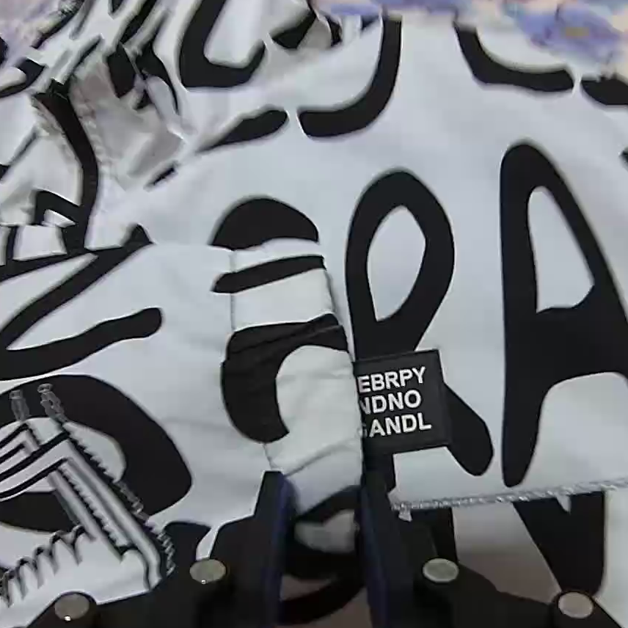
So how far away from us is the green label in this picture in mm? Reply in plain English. I can't answer that: there isn't a green label in the photo.
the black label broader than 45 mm no
